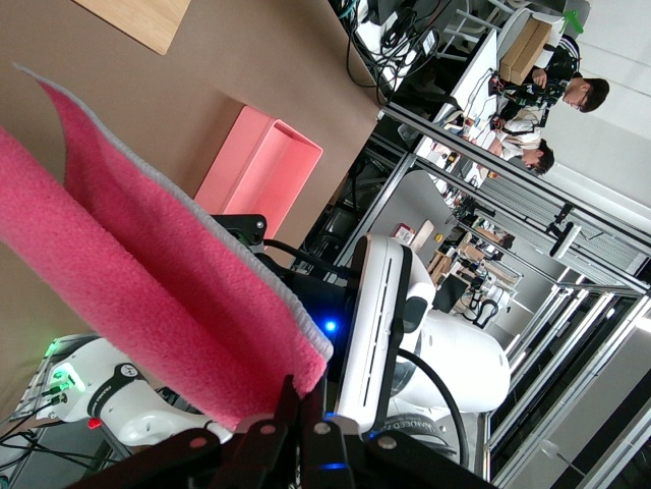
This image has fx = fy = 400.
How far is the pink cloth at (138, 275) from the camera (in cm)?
17.1
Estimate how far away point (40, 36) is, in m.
0.53
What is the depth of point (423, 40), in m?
1.37
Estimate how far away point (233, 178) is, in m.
0.87
